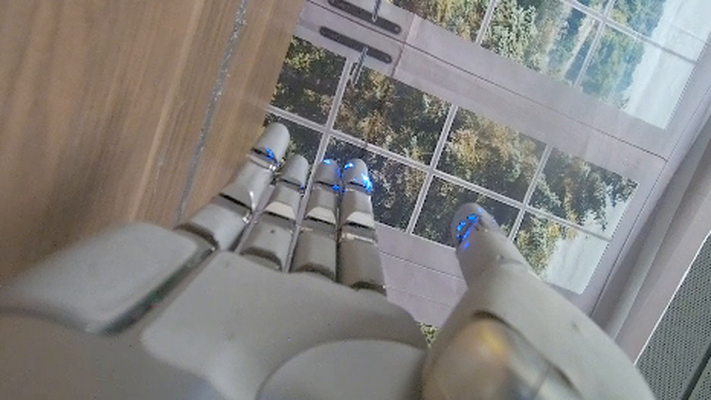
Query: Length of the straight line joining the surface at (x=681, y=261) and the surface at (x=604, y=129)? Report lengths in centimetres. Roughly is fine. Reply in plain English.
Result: ~29 centimeters
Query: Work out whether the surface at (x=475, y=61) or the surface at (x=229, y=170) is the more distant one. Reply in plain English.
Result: I'd go with the surface at (x=475, y=61).
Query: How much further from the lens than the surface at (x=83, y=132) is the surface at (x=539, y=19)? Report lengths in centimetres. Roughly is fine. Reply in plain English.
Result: The surface at (x=539, y=19) is 38 centimeters farther back.
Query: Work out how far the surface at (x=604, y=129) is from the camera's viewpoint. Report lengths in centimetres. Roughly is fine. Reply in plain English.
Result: Looks like 60 centimeters.
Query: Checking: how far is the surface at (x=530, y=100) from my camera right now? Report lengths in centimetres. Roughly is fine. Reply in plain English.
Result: It's 58 centimeters away.
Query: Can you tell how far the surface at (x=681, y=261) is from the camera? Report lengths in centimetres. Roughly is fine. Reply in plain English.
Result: Looks like 64 centimeters.
